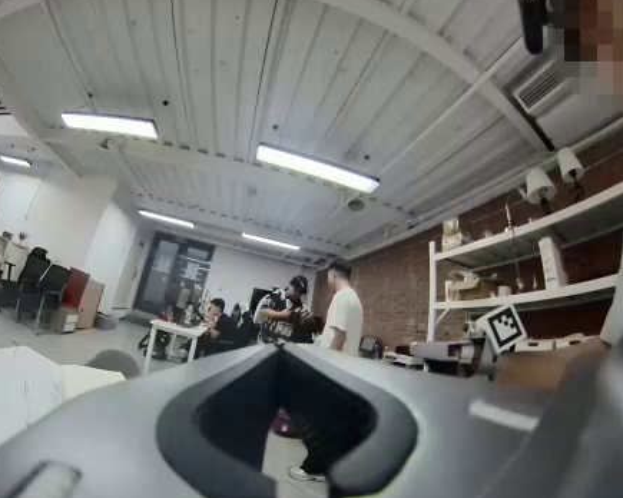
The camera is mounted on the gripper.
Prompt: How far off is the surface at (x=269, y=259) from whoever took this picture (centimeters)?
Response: 510.6 centimeters

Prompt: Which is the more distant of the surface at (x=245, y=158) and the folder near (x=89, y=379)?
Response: the surface at (x=245, y=158)

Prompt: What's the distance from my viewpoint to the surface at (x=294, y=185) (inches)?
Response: 107.4 inches

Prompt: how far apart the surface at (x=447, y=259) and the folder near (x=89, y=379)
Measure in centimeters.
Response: 249.1 centimeters

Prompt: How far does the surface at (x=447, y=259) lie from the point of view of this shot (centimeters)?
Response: 188.8 centimeters

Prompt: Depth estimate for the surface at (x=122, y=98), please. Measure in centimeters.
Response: 143.2 centimeters

